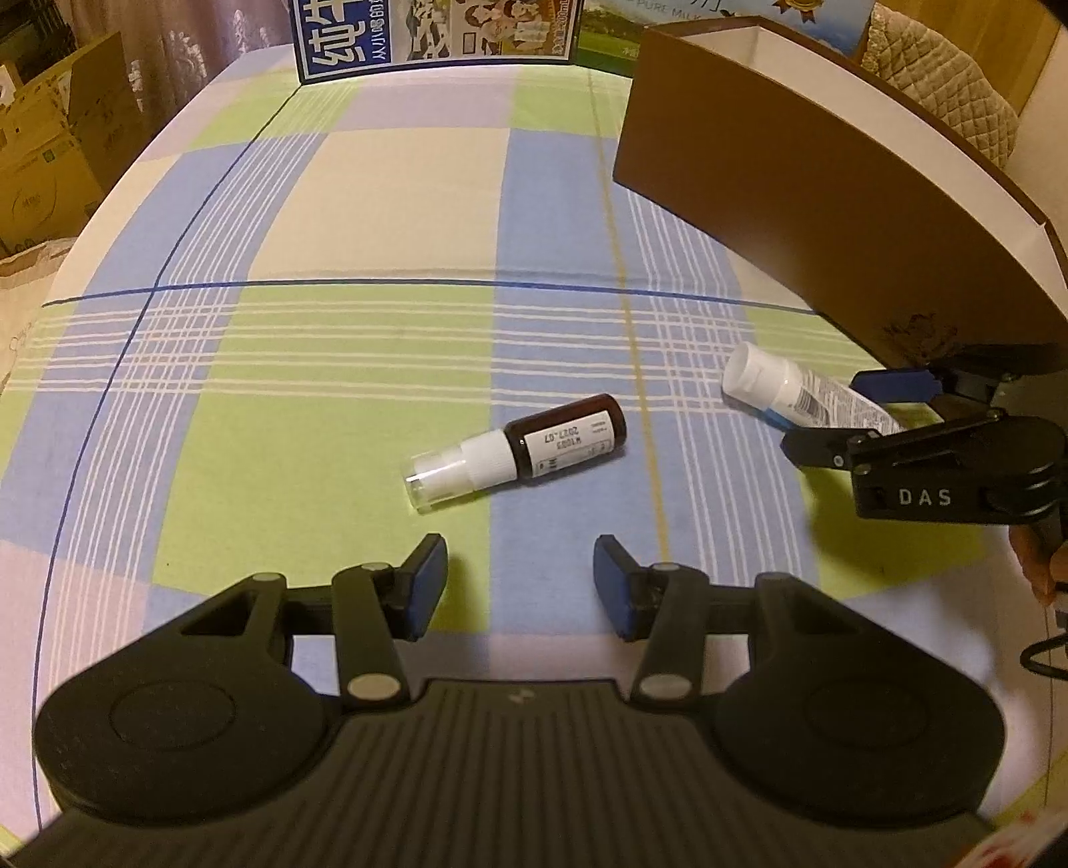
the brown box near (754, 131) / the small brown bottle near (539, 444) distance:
8.3 in
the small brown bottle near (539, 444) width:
0.9 in
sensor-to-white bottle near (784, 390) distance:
8.2 in
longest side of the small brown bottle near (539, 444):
3.5 in
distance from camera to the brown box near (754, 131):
8.6 in
